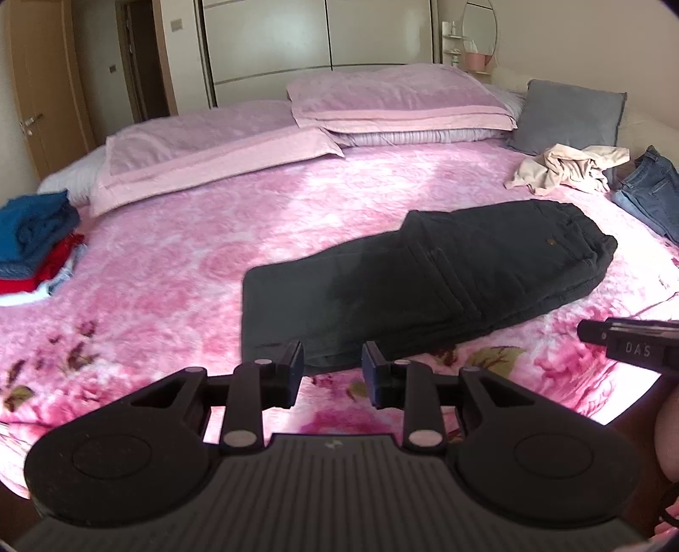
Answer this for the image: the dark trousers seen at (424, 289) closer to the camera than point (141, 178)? yes
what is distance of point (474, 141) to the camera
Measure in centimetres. Roughly 101.6 cm from the viewpoint.
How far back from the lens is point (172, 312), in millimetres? 410 mm.
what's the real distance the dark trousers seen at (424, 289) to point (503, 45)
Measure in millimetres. I get 1929 mm.
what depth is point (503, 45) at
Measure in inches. It's 52.8 in away.
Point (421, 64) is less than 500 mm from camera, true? no
